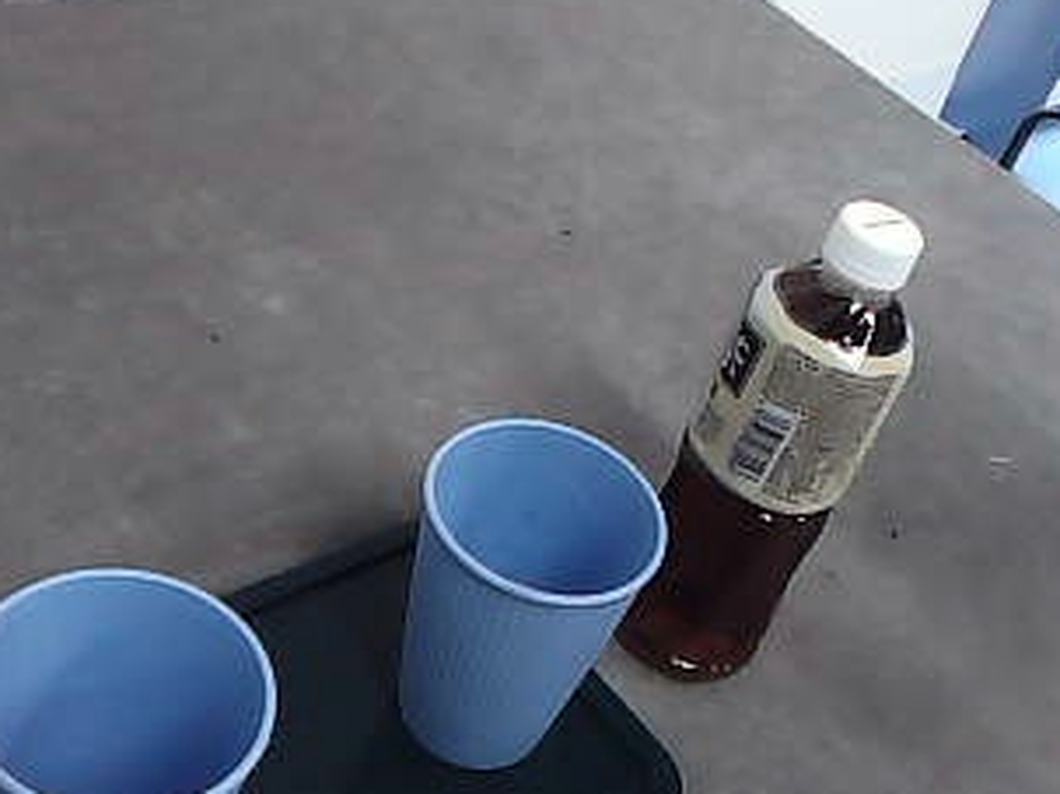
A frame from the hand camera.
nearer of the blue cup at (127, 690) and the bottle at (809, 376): blue cup
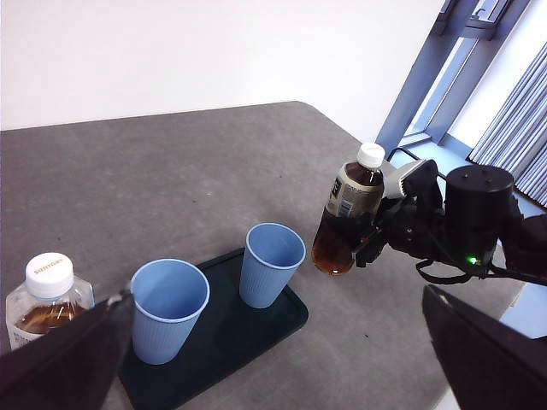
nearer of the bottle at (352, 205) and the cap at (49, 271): cap
